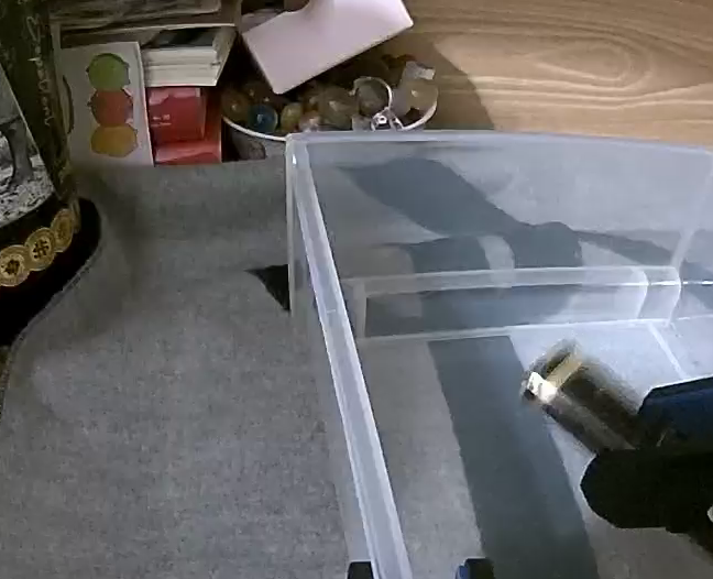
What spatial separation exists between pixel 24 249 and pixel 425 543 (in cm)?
16.0

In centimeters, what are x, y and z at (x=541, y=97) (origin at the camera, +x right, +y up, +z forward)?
(11.5, 12.7, 41.4)

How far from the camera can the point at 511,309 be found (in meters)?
0.256

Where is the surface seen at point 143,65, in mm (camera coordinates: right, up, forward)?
(-87, 94, 258)

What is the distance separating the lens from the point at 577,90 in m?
0.414

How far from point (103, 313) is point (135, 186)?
6.4 centimetres

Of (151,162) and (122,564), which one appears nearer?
(122,564)

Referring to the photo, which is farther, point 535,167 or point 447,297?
point 447,297

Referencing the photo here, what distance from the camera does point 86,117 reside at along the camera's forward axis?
0.866 ft

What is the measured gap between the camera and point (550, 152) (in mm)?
220

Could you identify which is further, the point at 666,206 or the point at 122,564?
the point at 666,206

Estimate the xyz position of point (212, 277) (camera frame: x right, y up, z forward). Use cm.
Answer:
(-5.7, 0.6, 26.7)

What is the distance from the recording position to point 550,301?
0.845 feet

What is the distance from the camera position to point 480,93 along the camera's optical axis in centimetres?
40.7

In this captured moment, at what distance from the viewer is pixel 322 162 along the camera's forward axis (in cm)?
21.0

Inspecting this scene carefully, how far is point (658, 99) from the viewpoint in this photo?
16.62 inches

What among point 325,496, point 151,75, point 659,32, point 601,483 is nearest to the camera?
point 601,483

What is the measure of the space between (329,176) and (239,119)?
113 millimetres

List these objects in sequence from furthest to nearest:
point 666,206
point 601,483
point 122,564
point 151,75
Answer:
1. point 151,75
2. point 666,206
3. point 122,564
4. point 601,483

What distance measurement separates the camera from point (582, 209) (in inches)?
9.34

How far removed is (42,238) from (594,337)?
8.19 inches

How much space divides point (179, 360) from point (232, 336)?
0.022 metres

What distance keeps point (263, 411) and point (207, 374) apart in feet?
0.085
